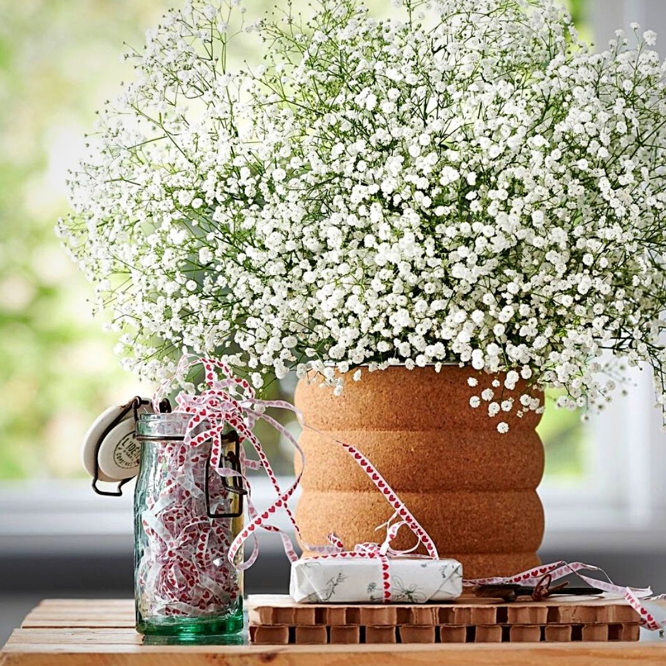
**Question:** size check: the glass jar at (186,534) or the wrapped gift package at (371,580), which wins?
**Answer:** The glass jar

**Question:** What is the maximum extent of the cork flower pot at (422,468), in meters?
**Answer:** 0.22m

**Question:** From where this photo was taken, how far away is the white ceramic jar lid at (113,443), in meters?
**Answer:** 1.27m

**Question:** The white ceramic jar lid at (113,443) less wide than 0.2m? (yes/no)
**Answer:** Yes

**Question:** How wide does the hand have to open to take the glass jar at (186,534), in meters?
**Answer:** 0.08m

